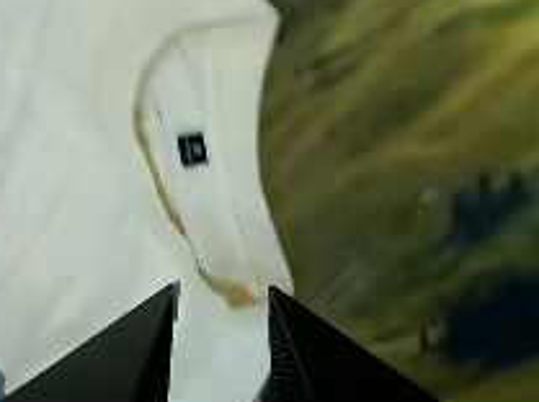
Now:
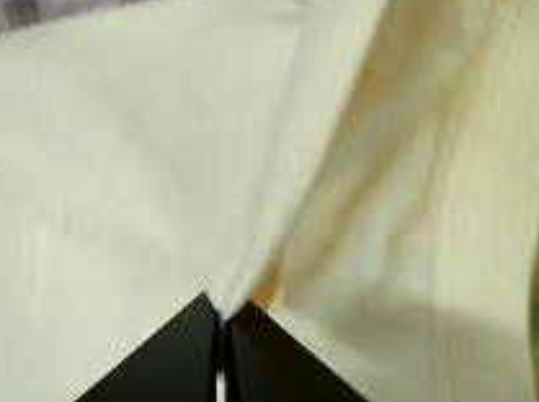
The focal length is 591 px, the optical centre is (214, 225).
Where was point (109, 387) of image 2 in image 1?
on the gripper
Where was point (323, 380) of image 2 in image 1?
on the gripper
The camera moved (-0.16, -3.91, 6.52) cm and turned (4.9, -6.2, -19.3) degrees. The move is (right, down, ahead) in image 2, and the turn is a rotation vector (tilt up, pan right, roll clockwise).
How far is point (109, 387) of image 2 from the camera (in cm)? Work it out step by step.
Same point in image 1: it moves with the camera, so can't triangulate
Depth ≈ 14.5 cm
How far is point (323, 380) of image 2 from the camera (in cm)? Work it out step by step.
Same point in image 1: it moves with the camera, so can't triangulate
Depth ≈ 15.1 cm
